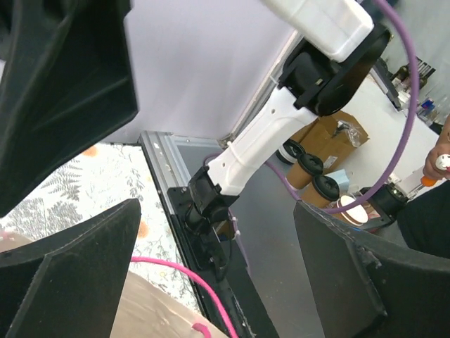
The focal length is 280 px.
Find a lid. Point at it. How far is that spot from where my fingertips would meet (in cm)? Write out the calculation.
Where the fingertips would meet: pixel (216, 205), depth ≈ 14.9 cm
Lid: pixel (325, 186), depth ≈ 76.3 cm
Ahead = object depth − fingertip depth = 76.3 − 14.9 = 61.4 cm
Right of the fingertips ≈ 29.6 cm
Down from the fingertips ≈ 2.3 cm
Straight-line distance = √(ahead² + right² + down²) = √(61.4² + 29.6² + 2.3²) = 68.2 cm
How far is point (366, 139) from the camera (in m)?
2.05
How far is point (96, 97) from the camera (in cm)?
12.7
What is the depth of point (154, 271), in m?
0.48
